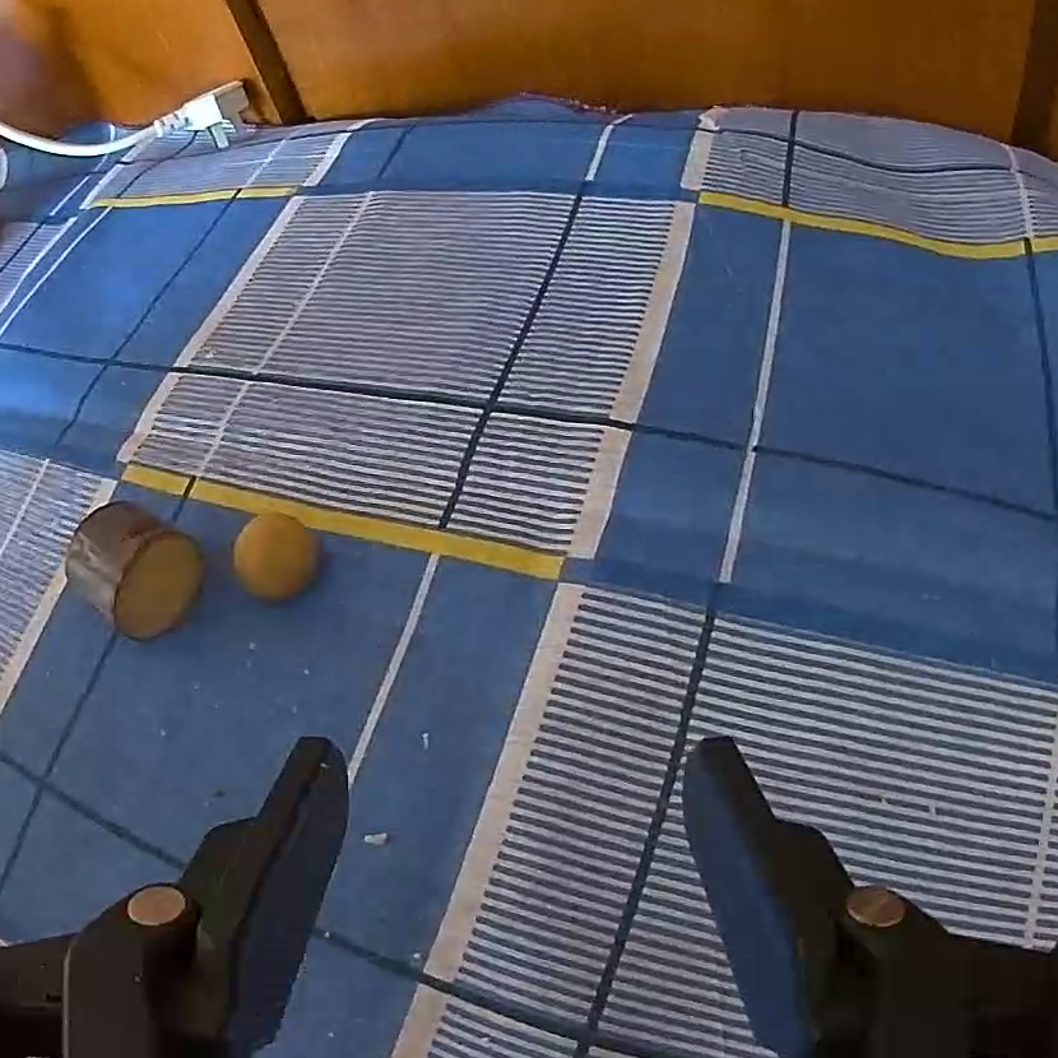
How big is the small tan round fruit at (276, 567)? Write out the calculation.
Physical size ≈ 2.4 cm
Edges: (276, 513), (276, 601)
Size in the image = 601 - 513 = 88 px
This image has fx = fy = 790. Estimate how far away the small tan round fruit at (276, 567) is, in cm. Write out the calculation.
Depth = focal length × physical size / size in the image = 790 × 2.4 / 88 = 21.5 cm
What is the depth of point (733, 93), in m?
0.307
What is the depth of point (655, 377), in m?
0.231
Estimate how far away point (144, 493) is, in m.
0.251
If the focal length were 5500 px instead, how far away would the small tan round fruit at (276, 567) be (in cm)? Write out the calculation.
Depth = focal length × physical size / size in the image = 5500 × 2.4 / 88 = 150.0 cm
